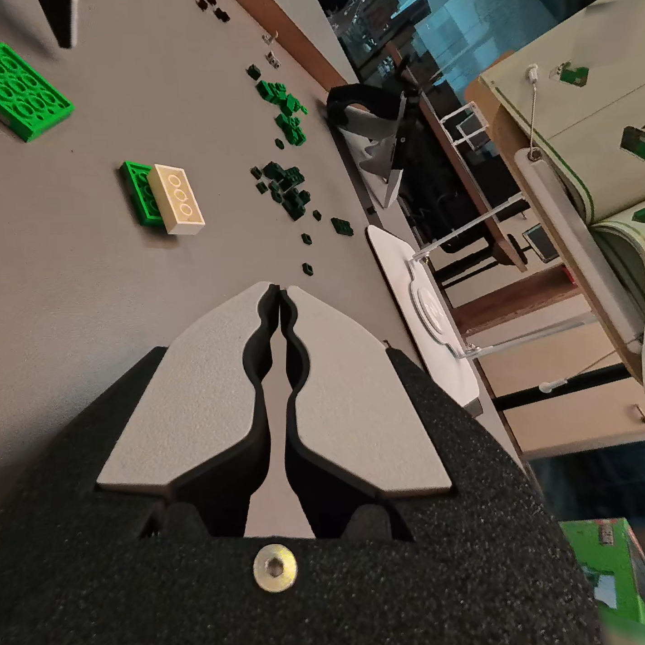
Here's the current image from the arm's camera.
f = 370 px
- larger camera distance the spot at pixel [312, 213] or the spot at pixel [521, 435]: the spot at pixel [521, 435]
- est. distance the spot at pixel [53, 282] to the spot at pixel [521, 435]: 160.2 inches
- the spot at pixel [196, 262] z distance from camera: 7.2 inches
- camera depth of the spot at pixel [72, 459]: 2.5 inches
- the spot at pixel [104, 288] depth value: 5.3 inches
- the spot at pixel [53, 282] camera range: 4.7 inches
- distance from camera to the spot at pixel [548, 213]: 14.9 inches
